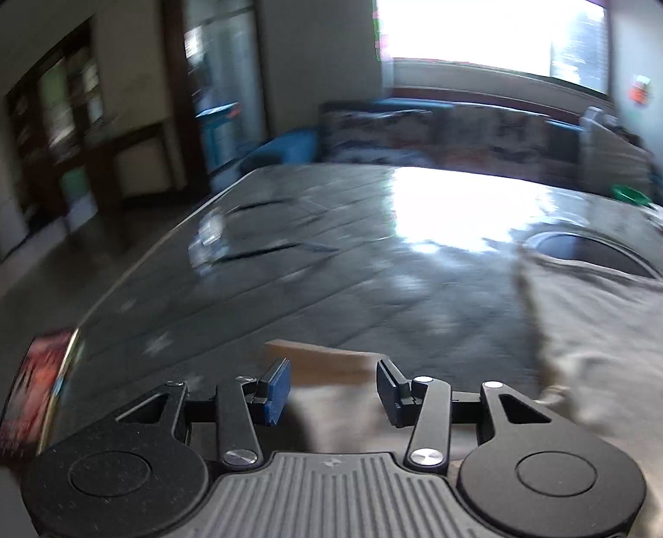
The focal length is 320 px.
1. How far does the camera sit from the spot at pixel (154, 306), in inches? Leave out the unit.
11.3
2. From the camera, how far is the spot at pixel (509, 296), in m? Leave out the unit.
0.265
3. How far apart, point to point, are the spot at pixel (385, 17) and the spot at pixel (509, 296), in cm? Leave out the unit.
203.5
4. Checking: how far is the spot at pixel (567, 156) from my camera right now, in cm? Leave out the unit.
150.2
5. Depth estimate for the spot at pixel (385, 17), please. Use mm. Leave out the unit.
1518
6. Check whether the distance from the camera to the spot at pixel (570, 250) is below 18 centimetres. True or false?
false
